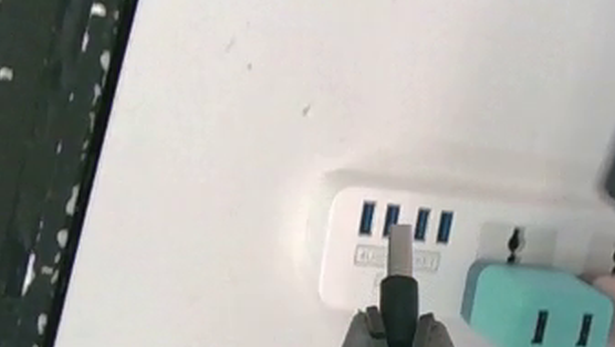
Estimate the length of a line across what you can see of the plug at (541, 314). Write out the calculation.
True size ~ 5.6 cm
Endpoints: (462, 304), (611, 323)
Size in pixels = sqrt((611 - 462)**2 + (323 - 304)**2) = 150 px
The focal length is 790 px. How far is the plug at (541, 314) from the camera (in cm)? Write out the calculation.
Depth = focal length * true size / size in pixels = 790 * 5.6 / 150 = 29.5 cm
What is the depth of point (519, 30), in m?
0.328
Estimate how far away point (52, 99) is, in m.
0.277
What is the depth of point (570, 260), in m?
0.325
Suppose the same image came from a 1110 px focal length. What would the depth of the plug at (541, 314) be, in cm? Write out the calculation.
Depth = focal length * true size / size in pixels = 1110 * 5.6 / 150 = 41.4 cm
